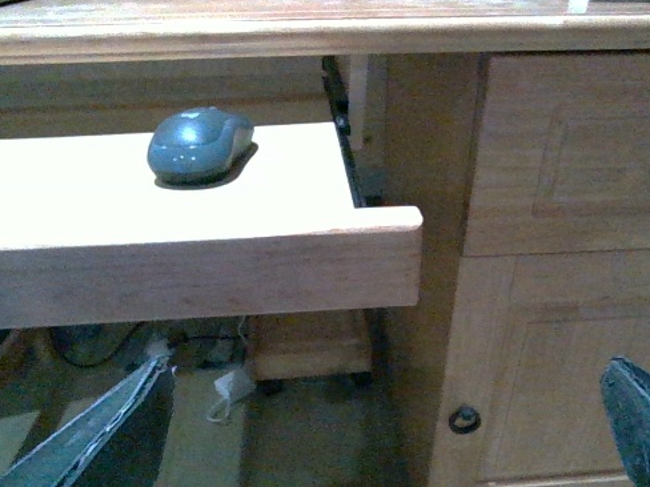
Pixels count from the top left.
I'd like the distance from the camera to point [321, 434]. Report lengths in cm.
93.9
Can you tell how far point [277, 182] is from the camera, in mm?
334
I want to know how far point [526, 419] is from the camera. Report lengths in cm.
66.6
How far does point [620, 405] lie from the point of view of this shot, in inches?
3.7
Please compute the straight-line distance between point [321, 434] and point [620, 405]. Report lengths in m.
0.903
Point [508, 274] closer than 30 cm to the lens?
No
